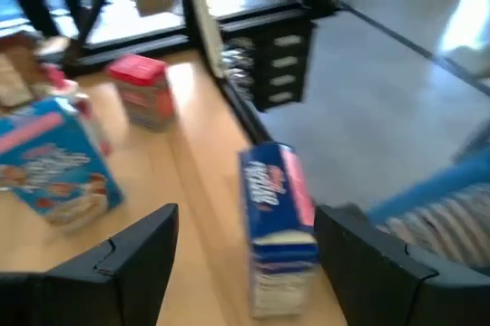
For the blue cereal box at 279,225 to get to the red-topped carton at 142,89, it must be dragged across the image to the left.
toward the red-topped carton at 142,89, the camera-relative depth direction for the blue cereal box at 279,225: farther
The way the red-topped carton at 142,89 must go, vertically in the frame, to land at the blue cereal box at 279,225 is down.
